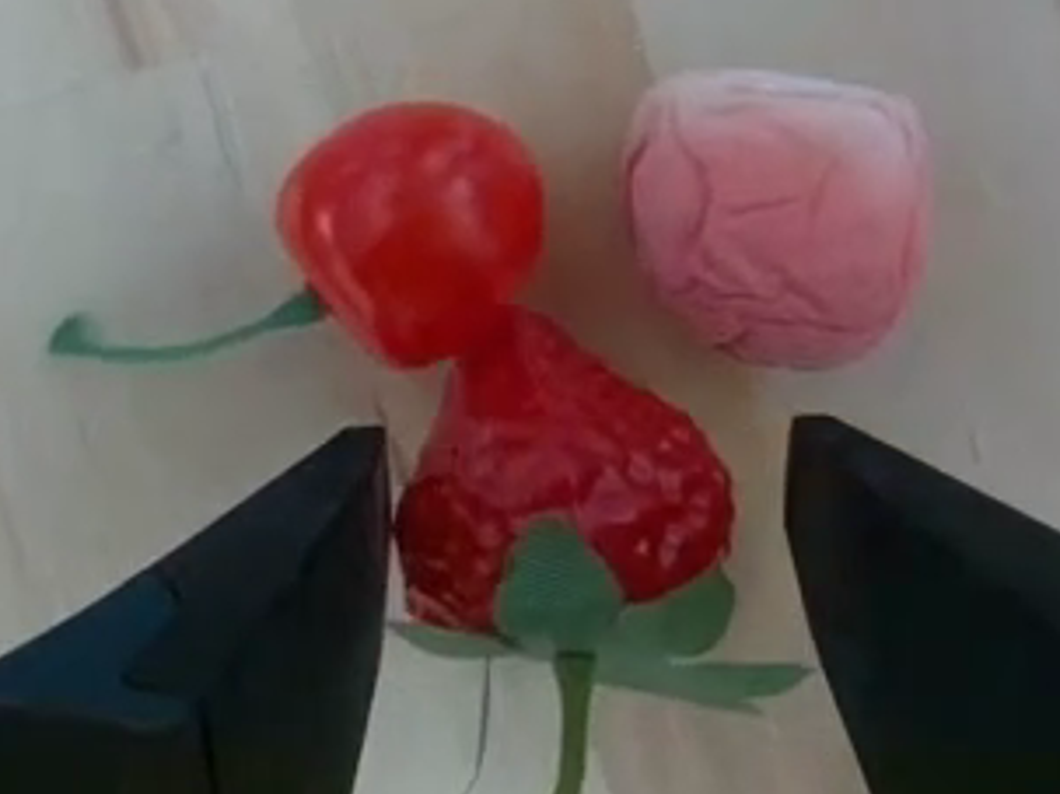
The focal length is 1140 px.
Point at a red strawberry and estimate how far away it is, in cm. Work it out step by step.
Position in the image: (561, 442)
Edge pixels: (427, 446), (719, 561)
Apparent size = sqrt((719 - 427)**2 + (561 - 446)**2) = 314 px
Real size ~ 2.8 cm
Distance = focal length * real size / apparent size = 1140 * 2.8 / 314 = 10.2 cm
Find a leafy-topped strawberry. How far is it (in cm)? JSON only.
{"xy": [571, 508], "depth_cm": 9.7}
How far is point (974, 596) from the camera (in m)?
0.072
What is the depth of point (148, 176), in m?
0.123
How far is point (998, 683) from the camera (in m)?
0.069
